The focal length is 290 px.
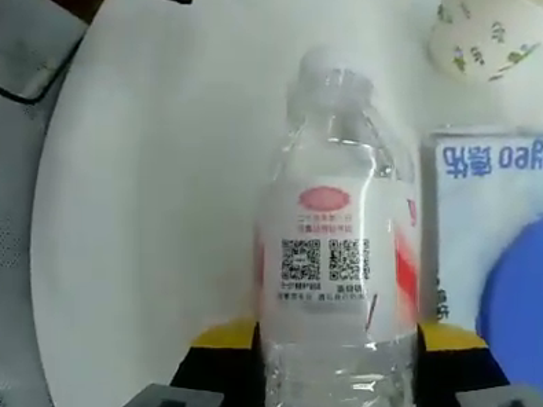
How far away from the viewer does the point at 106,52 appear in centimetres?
19.7

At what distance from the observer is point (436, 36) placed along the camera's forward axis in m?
0.128

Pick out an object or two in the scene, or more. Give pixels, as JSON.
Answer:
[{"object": "water bottle", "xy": [338, 285]}]

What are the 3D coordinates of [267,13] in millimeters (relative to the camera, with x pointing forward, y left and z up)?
(172, 10, 131)

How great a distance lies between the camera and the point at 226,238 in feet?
0.463

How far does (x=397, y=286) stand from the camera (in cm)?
7.6

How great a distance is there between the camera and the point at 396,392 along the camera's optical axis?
0.073 metres

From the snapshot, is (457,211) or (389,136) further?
(389,136)

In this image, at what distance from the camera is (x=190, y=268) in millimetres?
141

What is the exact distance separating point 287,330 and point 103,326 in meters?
0.132

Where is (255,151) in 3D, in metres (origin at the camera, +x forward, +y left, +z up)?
(0.148, 0.009, 0.026)

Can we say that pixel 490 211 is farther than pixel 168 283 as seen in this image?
No

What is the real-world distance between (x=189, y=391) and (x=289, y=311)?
3.8cm

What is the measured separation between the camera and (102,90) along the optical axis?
0.608 ft

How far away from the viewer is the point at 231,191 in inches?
5.74

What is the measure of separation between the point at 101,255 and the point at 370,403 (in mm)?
159

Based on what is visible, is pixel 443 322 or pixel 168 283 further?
pixel 168 283

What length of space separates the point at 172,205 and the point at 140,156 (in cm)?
4.0
